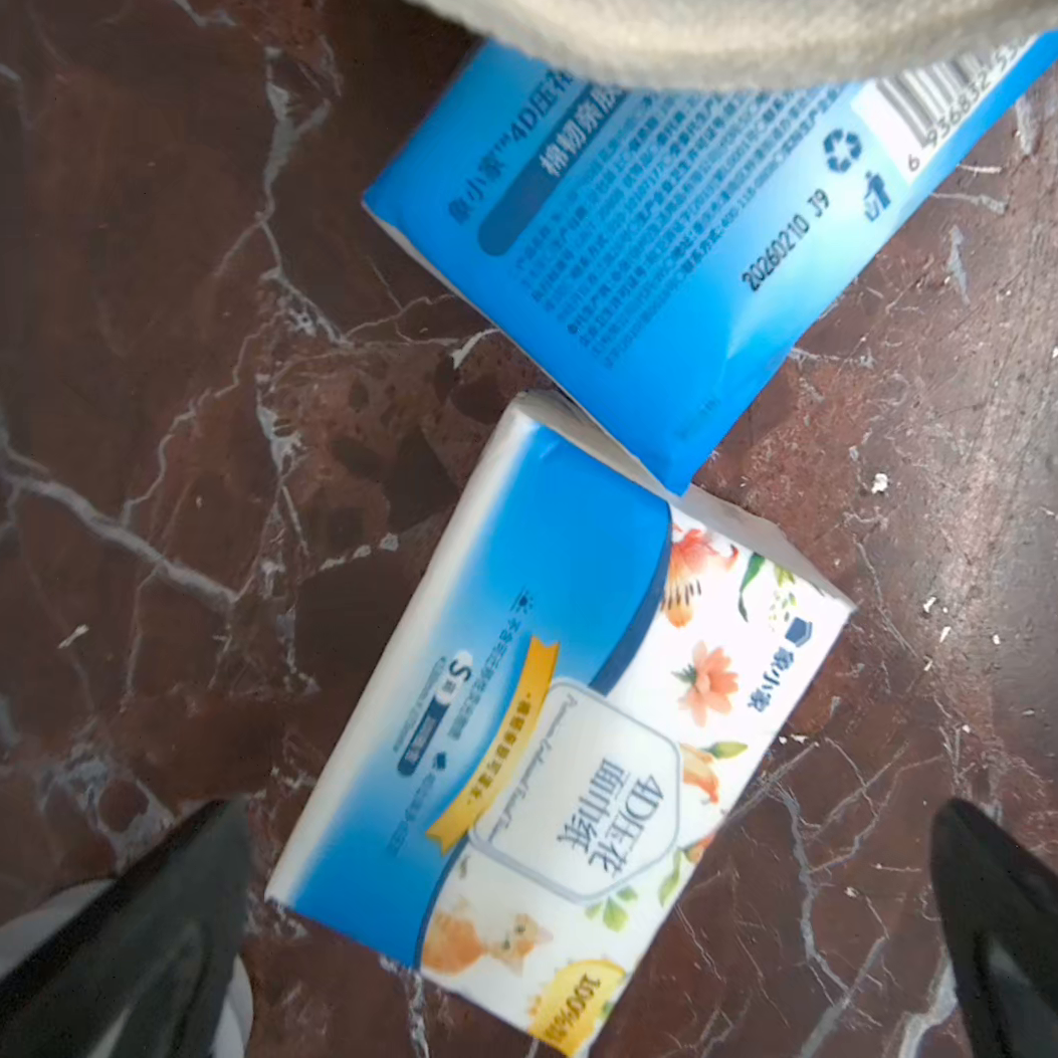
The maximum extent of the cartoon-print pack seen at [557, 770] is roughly 12.9 cm.
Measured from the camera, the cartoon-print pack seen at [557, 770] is 15.5 cm away.
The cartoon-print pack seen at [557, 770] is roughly 8.6 cm across.
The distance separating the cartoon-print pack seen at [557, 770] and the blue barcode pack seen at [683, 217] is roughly 11.7 cm.
